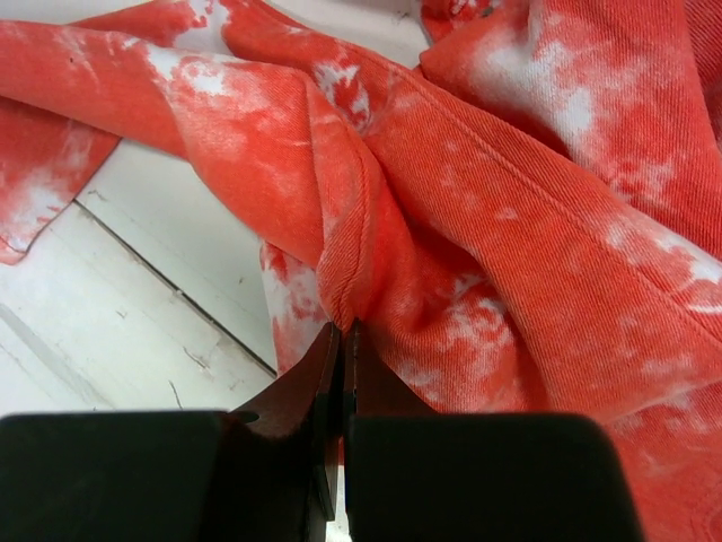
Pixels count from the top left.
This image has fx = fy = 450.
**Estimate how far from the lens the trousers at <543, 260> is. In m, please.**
~0.135m.

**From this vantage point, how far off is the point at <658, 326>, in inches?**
~4.9in.

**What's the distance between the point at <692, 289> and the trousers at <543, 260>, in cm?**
~4.0cm.

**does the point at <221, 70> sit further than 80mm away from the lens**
Yes.

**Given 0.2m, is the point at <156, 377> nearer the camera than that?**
No.

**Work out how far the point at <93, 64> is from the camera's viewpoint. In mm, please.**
~210mm.

